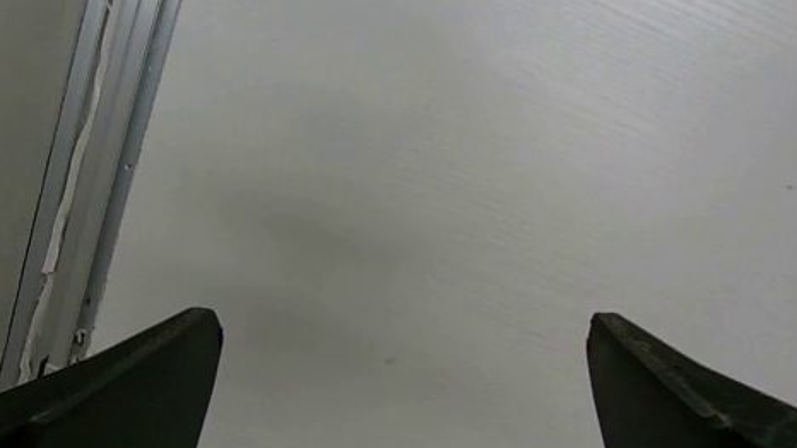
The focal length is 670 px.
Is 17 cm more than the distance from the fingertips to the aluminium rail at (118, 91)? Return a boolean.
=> false
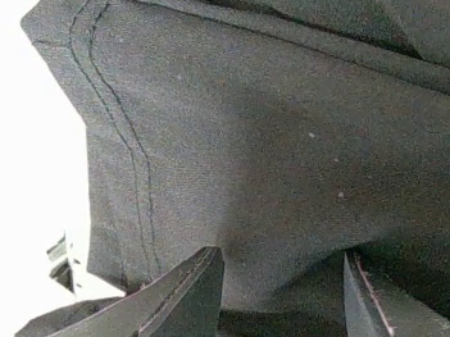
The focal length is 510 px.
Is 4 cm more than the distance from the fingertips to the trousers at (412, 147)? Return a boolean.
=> false
